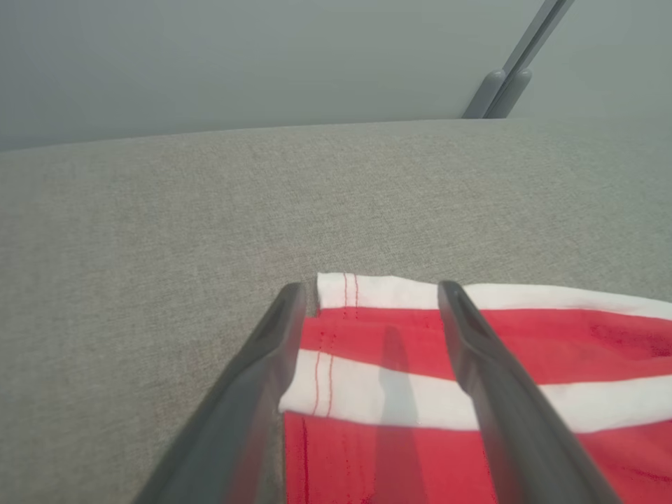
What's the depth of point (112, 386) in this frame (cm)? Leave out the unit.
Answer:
12.1
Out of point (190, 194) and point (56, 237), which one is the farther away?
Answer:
point (190, 194)
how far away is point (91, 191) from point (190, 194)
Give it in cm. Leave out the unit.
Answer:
4.1
